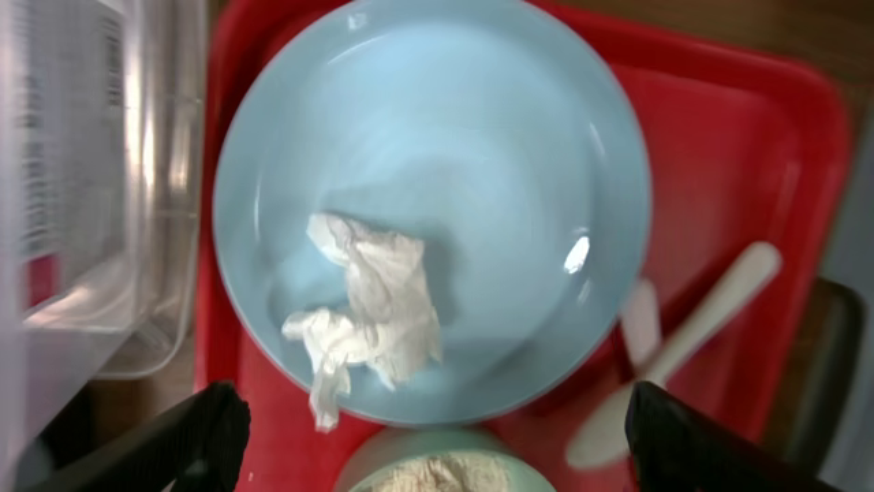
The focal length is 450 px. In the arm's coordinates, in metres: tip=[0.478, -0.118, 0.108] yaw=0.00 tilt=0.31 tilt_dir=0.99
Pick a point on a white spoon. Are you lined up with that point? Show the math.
White spoon: at (598, 444)
Spot straight below the gripper: (395, 282)
Error right in the image ≈ 0.097 m
Error up in the image ≈ -0.084 m
Image right, in the arm's axes = (cos(yaw), sin(yaw)) = (cos(0.00), sin(0.00)) = (1.000, 0.000)
Image up, in the arm's axes = (-sin(yaw), cos(yaw)) = (0.000, 1.000)
Move = error right × image right + error up × image up = 0.097 × (1.000, 0.000) + (-0.084) × (0.000, 1.000) = (0.097, -0.084) m
New position = tip + move = (0.478, -0.118) + (0.097, -0.084) = (0.575, -0.202) m
Length of the move = √(0.097² + (-0.084)²) = 0.128 m
Lined up (within 0.02 m)? 0.128 ≥ 0.02, so no
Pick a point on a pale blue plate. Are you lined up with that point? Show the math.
Pale blue plate: at (434, 122)
Spot straight below the gripper: (395, 282)
Error right in the image ≈ 0.018 m
Error up in the image ≈ 0.068 m
Image right, in the arm's axes = (cos(yaw), sin(yaw)) = (cos(0.00), sin(0.00)) = (1.000, 0.000)
Image up, in the arm's axes = (-sin(yaw), cos(yaw)) = (0.000, 1.000)
Move = error right × image right + error up × image up = 0.018 × (1.000, 0.000) + 0.068 × (0.000, 1.000) = (0.018, 0.068) m
New position = tip + move = (0.478, -0.118) + (0.018, 0.068) = (0.496, -0.050) m
Length of the move = √(0.018² + 0.068²) = 0.070 m
Lined up (within 0.02 m)? 0.070 ≥ 0.02, so no
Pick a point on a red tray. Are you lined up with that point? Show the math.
Red tray: at (739, 110)
Spot straight below the gripper: (395, 282)
Error right in the image ≈ 0.172 m
Error up in the image ≈ 0.078 m
Image right, in the arm's axes = (cos(yaw), sin(yaw)) = (cos(0.00), sin(0.00)) = (1.000, 0.000)
Image up, in the arm's axes = (-sin(yaw), cos(yaw)) = (0.000, 1.000)
Move = error right × image right + error up × image up = 0.172 × (1.000, 0.000) + 0.078 × (0.000, 1.000) = (0.172, 0.078) m
New position = tip + move = (0.478, -0.118) + (0.172, 0.078) = (0.650, -0.040) m
Length of the move = √(0.172² + 0.078²) = 0.189 m
Lined up (within 0.02 m)? 0.189 ≥ 0.02, so no
